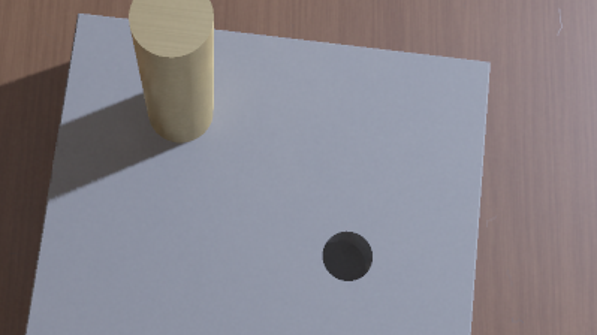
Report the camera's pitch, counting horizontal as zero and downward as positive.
75 deg

